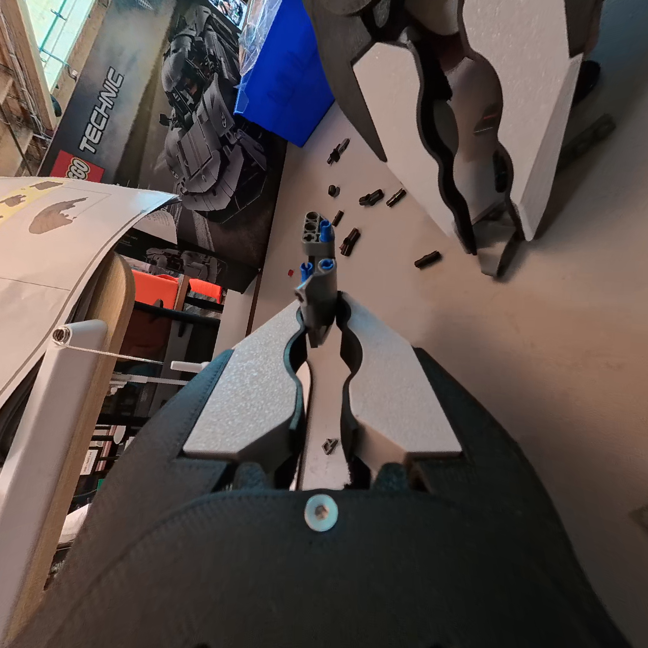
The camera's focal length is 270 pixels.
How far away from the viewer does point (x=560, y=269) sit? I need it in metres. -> 0.122 m or so.
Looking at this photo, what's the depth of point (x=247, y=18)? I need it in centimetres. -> Looks like 31.7 cm.
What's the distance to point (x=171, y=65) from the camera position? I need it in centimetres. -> Roughly 37.6 cm.
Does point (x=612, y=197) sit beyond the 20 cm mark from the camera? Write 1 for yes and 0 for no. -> 0
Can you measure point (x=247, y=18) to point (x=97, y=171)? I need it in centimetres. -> roughly 25.0 cm
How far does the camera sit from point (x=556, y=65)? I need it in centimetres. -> The depth is 8.6 cm.
